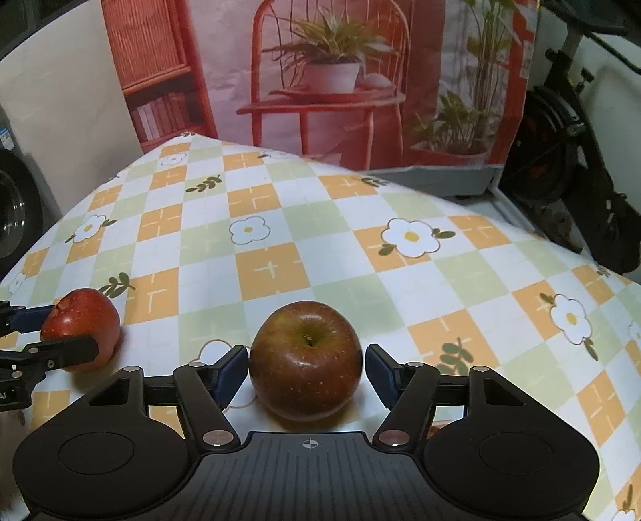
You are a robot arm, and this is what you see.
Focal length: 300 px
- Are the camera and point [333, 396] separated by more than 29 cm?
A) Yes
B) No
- B
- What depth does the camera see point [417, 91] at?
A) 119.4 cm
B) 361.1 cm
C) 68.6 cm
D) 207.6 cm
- C
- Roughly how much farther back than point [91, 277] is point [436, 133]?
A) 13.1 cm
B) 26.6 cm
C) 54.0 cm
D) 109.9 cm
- C
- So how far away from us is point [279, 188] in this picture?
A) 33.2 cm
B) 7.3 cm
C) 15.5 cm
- A
